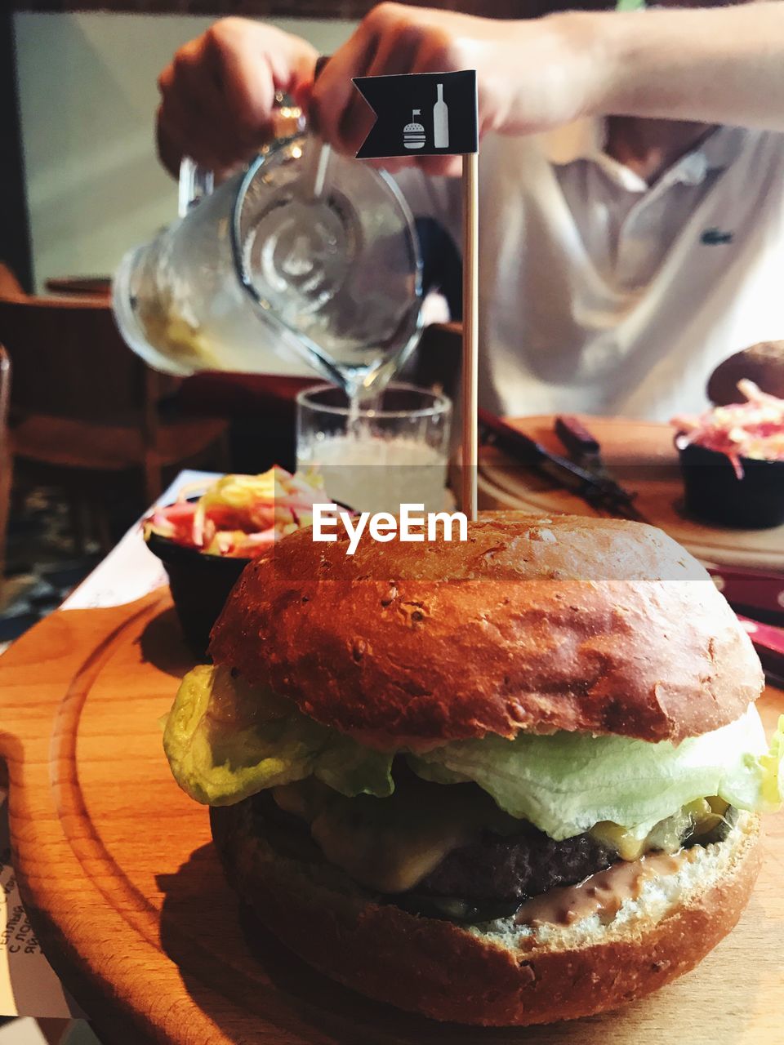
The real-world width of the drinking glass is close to 72 millimetres.
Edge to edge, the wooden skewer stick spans 3 millimetres.
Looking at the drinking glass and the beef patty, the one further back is the drinking glass.
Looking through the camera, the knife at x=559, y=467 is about 581 millimetres away.
